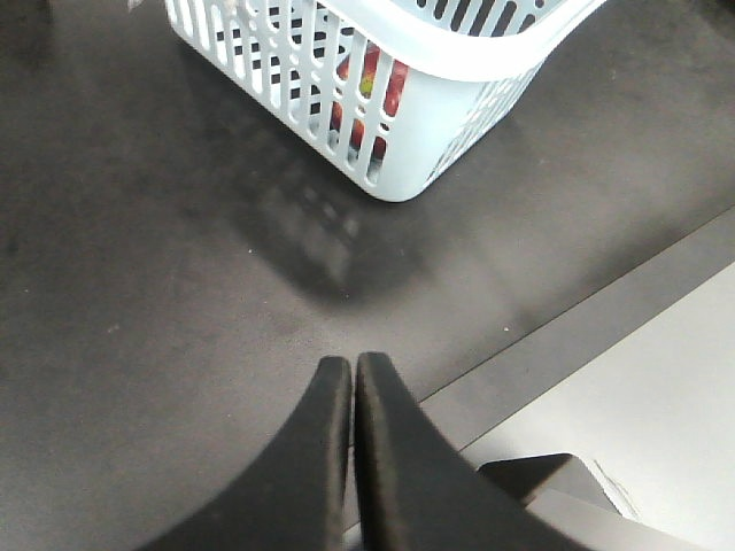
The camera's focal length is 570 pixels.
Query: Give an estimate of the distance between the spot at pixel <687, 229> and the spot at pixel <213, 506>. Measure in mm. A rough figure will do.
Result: 406 millimetres
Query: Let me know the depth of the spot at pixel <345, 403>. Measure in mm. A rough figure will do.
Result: 94 millimetres
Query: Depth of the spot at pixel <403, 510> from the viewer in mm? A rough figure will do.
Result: 64 millimetres
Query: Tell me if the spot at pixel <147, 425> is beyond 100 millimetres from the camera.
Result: yes
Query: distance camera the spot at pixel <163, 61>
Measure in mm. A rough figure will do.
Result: 398 millimetres
